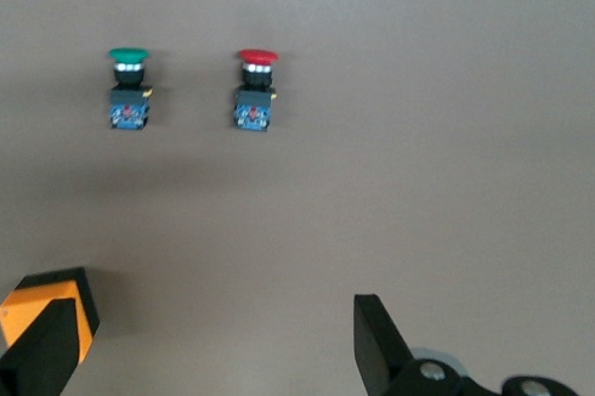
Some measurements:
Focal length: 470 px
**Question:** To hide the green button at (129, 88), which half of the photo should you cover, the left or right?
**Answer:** left

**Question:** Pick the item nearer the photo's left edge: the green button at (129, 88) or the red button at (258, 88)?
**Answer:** the green button

